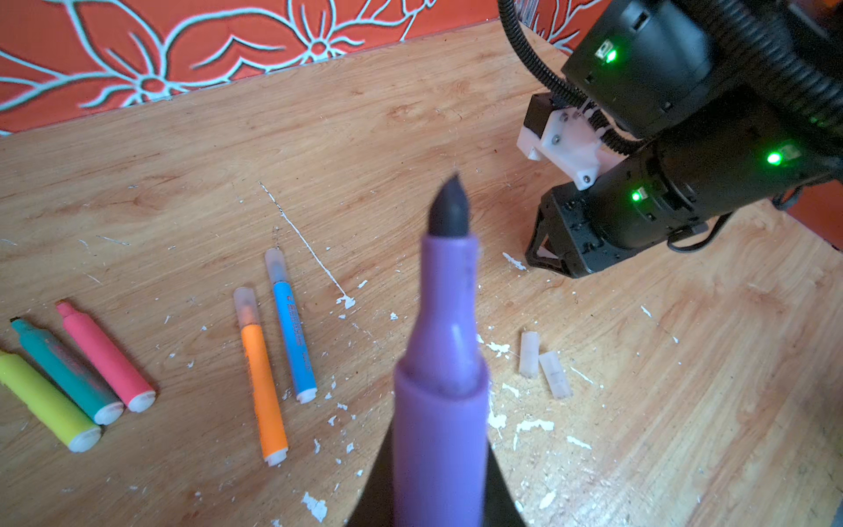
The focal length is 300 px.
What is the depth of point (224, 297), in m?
0.266
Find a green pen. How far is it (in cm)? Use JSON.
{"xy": [89, 392], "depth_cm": 21.0}
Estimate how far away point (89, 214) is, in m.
0.293
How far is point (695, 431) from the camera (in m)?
0.250
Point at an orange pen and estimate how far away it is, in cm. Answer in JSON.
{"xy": [268, 410], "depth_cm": 21.6}
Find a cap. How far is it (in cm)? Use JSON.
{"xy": [244, 295], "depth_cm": 25.8}
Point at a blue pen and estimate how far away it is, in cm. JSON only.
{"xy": [288, 312], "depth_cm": 25.2}
